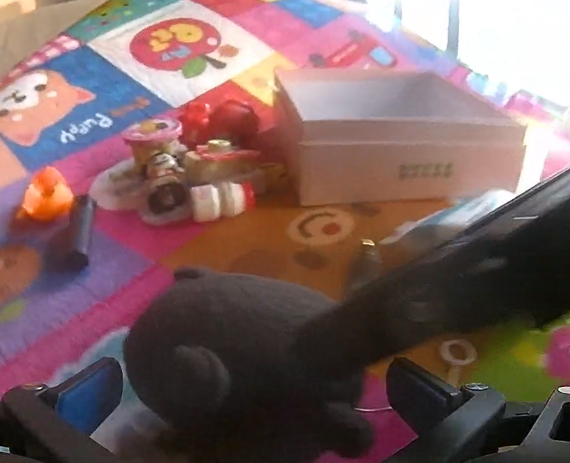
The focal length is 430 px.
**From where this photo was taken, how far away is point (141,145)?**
about 35.3 centimeters

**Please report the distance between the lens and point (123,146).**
about 41.6 centimeters

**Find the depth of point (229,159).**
about 32.7 centimeters

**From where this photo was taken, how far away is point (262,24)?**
about 60.9 centimeters

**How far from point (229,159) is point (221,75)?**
about 25.4 centimeters

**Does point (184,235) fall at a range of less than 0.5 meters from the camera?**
yes

